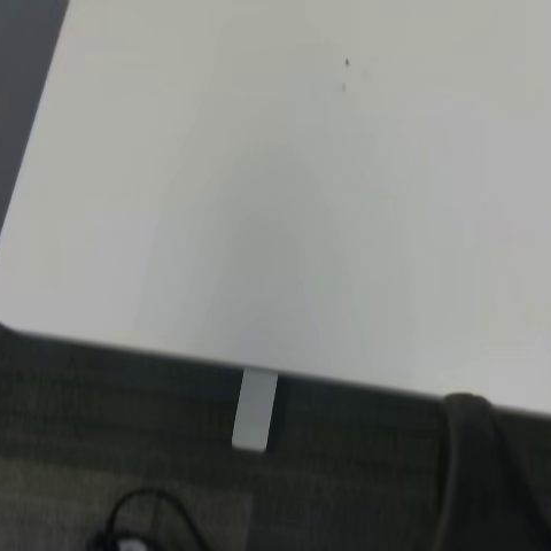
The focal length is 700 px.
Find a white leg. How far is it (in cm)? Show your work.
Location: (250, 435)
Opposite edges: (238, 408), (271, 413)
Size in the image = sqrt((271 - 238)^2 + (413 - 408)^2) = 33 px
True size ≈ 6.1 cm
Distance from the camera = focal length * true size / size in the image = 700 * 6.1 / 33 = 129.4 cm
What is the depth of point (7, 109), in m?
1.028
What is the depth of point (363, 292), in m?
0.477
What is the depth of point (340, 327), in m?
0.471
